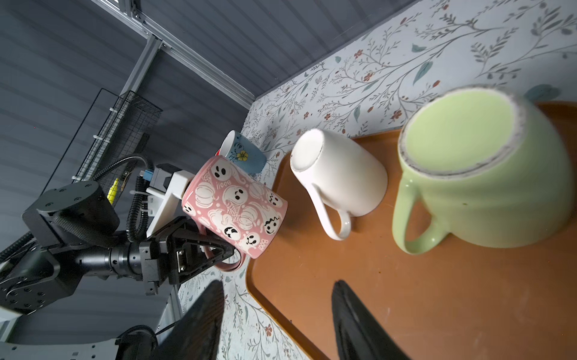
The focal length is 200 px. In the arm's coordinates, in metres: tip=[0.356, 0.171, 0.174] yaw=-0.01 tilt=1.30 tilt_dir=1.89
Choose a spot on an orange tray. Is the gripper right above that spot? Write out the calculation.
Orange tray: at (465, 300)
Spot straight below the gripper: (416, 321)
Error right in the picture ≈ 0.041 m
Error up in the picture ≈ 0.010 m
Picture right, in the arm's axes = (cos(yaw), sin(yaw)) = (cos(-0.01), sin(-0.01)) = (1.000, -0.010)
Picture up, in the arm's axes = (-sin(yaw), cos(yaw)) = (0.010, 1.000)
Move = error right · picture right + error up · picture up = 0.041 · (1.000, -0.010) + 0.010 · (0.010, 1.000) = (0.041, 0.010) m
New position = tip + move = (0.356, 0.171) + (0.041, 0.010) = (0.397, 0.181) m
Distance to move = √(0.041² + 0.010²) = 0.042 m
Lined up (within 0.02 m)? 0.042 ≥ 0.02, so no
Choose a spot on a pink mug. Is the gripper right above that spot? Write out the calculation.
Pink mug: at (229, 204)
Spot straight below the gripper: (416, 321)
Error right in the picture ≈ -0.117 m
Error up in the picture ≈ 0.108 m
Picture right, in the arm's axes = (cos(yaw), sin(yaw)) = (cos(-0.01), sin(-0.01)) = (1.000, -0.010)
Picture up, in the arm's axes = (-sin(yaw), cos(yaw)) = (0.010, 1.000)
Move = error right · picture right + error up · picture up = -0.117 · (1.000, -0.010) + 0.108 · (0.010, 1.000) = (-0.116, 0.109) m
New position = tip + move = (0.356, 0.171) + (-0.116, 0.109) = (0.240, 0.280) m
Distance to move = √((-0.116)² + 0.109²) = 0.159 m
Lined up (within 0.02 m)? 0.159 ≥ 0.02, so no
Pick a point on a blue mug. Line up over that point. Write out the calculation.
Blue mug: at (239, 150)
Spot straight below the gripper: (416, 321)
Error right in the picture ≈ -0.232 m
Error up in the picture ≈ 0.318 m
Picture right, in the arm's axes = (cos(yaw), sin(yaw)) = (cos(-0.01), sin(-0.01)) = (1.000, -0.010)
Picture up, in the arm's axes = (-sin(yaw), cos(yaw)) = (0.010, 1.000)
Move = error right · picture right + error up · picture up = -0.232 · (1.000, -0.010) + 0.318 · (0.010, 1.000) = (-0.229, 0.320) m
New position = tip + move = (0.356, 0.171) + (-0.229, 0.320) = (0.127, 0.491) m
Distance to move = √((-0.229)² + 0.320²) = 0.393 m
Already lined up (within 0.02 m)? 0.393 ≥ 0.02, so no
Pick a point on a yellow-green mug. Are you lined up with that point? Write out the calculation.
Yellow-green mug: at (487, 171)
Spot straight below the gripper: (416, 321)
Error right in the picture ≈ 0.091 m
Error up in the picture ≈ 0.045 m
Picture right, in the arm's axes = (cos(yaw), sin(yaw)) = (cos(-0.01), sin(-0.01)) = (1.000, -0.010)
Picture up, in the arm's axes = (-sin(yaw), cos(yaw)) = (0.010, 1.000)
Move = error right · picture right + error up · picture up = 0.091 · (1.000, -0.010) + 0.045 · (0.010, 1.000) = (0.091, 0.044) m
New position = tip + move = (0.356, 0.171) + (0.091, 0.044) = (0.447, 0.215) m
Distance to move = √(0.091² + 0.044²) = 0.101 m
Lined up (within 0.02 m)? 0.101 ≥ 0.02, so no
